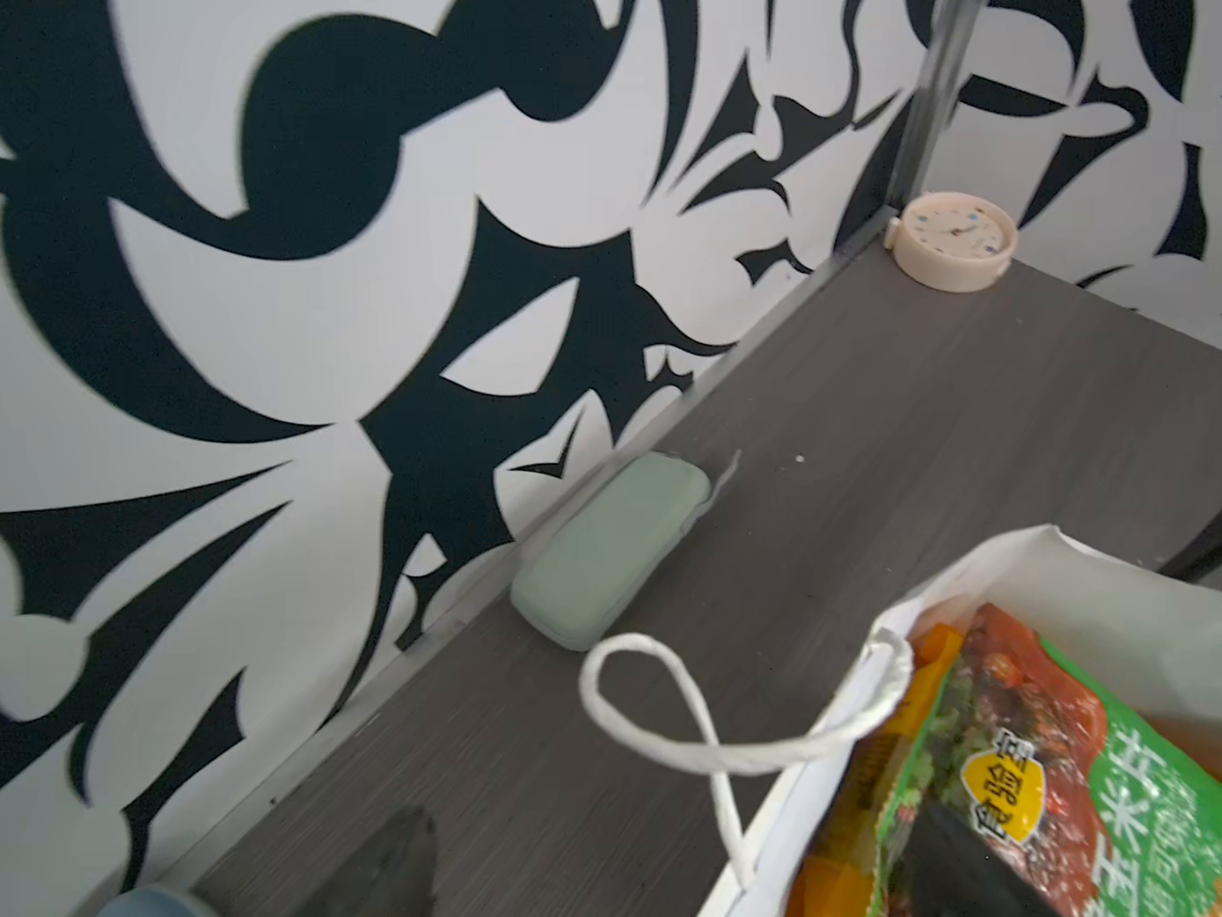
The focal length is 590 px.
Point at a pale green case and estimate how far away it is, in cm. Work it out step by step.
Pixel: (577, 584)
Opposite edges: (539, 630), (678, 459)
Apparent size = sqrt((678 - 539)**2 + (630 - 459)**2) = 220 px
Physical size ~ 17.1 cm
Distance = focal length * physical size / apparent size = 590 * 17.1 / 220 = 45.9 cm
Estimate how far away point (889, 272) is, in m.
0.675
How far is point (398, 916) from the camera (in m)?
0.085
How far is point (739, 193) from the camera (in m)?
0.518
